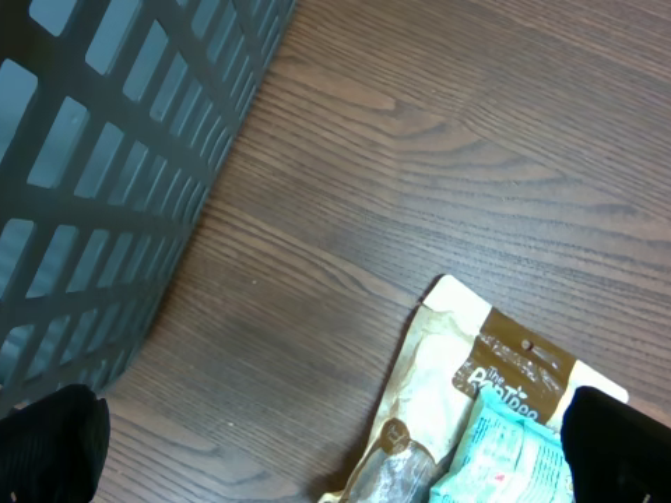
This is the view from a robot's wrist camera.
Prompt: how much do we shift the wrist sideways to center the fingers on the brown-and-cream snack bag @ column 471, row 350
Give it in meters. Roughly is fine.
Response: 0.10 meters to the right

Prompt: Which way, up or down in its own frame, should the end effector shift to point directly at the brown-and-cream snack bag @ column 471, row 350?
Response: down

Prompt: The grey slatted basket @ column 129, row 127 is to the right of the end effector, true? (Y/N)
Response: N

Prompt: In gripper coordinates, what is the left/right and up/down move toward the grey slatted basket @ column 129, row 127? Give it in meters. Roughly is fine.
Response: 0.07 meters to the left, 0.04 meters up

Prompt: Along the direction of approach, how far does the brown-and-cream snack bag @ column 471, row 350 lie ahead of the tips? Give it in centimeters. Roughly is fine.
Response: 18 centimeters

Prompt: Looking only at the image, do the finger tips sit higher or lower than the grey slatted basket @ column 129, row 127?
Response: lower

